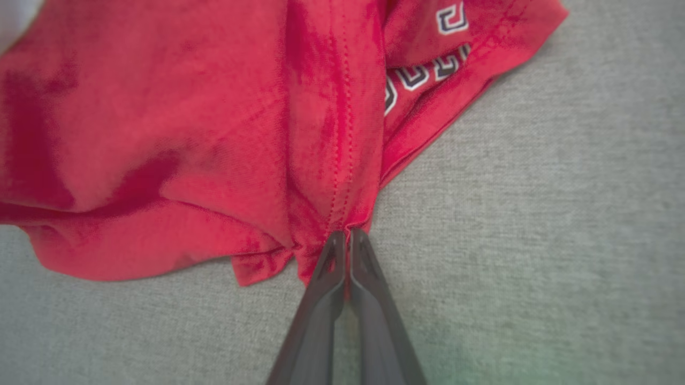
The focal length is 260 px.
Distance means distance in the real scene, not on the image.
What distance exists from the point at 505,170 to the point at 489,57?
0.044m

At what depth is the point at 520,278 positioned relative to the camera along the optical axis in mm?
79

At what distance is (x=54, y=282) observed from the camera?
5.20 inches

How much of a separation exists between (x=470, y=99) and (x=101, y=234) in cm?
17.1

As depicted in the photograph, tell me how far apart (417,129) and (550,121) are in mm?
45

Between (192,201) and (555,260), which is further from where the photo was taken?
(192,201)

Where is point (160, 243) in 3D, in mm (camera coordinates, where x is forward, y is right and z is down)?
(113, -78, 13)

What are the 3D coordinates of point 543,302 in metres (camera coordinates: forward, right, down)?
(0.075, 0.058, 0.026)

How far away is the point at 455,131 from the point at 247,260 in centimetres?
9.4

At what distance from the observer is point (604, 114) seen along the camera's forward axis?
84mm

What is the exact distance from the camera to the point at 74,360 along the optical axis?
4.33 inches

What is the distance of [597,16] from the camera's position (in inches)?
3.67

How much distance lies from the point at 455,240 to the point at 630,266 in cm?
4.7

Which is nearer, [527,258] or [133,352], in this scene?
[527,258]

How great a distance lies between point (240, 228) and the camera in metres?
0.104

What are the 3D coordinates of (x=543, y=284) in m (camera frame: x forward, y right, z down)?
(0.076, 0.059, 0.021)

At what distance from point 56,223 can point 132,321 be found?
0.067 meters

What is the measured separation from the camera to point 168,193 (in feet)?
0.354

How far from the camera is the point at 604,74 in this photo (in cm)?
8.6

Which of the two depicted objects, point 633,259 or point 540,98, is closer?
point 633,259

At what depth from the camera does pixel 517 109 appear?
3.70 inches
